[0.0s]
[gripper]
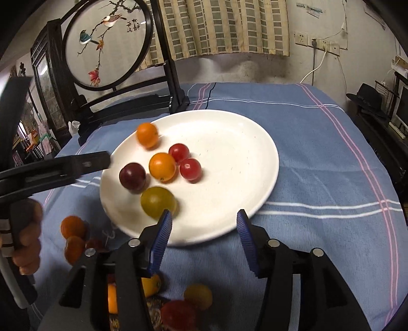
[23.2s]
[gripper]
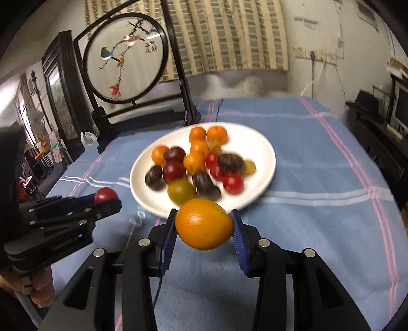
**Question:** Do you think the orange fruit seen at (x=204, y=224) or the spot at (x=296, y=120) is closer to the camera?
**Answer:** The orange fruit seen at (x=204, y=224).

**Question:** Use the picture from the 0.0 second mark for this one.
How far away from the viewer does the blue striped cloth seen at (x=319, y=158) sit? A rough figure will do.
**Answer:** 206 mm.

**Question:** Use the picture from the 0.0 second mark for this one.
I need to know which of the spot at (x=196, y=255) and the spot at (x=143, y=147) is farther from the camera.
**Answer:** The spot at (x=143, y=147).

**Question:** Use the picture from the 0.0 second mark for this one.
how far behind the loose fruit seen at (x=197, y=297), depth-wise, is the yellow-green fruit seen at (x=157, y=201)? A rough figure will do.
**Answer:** 53 mm.

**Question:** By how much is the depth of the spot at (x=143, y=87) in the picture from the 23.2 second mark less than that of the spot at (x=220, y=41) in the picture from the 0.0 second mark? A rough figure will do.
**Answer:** 247 mm.

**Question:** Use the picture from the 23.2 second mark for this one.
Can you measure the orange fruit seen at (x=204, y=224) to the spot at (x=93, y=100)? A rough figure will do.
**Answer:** 586 mm.

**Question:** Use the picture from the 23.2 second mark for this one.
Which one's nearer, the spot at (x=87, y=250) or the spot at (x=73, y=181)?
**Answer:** The spot at (x=87, y=250).

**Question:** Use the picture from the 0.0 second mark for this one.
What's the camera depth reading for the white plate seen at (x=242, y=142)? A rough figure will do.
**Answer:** 245 mm.

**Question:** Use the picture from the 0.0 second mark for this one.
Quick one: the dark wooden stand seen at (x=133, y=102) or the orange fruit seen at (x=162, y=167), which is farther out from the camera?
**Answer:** The dark wooden stand.

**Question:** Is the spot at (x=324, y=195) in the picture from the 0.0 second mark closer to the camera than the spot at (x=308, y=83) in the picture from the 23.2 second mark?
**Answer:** Yep.

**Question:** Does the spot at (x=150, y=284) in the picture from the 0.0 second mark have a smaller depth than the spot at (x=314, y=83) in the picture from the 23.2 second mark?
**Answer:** Yep.

